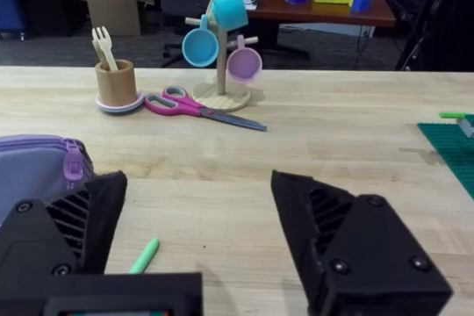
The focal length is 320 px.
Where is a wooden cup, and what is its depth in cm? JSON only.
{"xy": [116, 82], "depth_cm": 48.3}
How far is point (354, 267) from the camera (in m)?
0.105
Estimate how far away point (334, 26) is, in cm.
305.6
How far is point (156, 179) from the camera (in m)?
0.400
